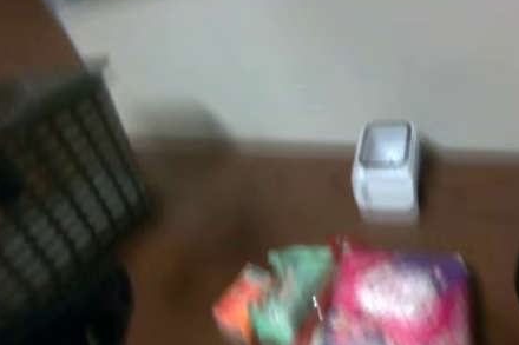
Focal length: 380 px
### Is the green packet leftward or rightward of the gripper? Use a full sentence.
With respect to the fingers, the green packet is located on the left.

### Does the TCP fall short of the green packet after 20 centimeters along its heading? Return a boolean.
True

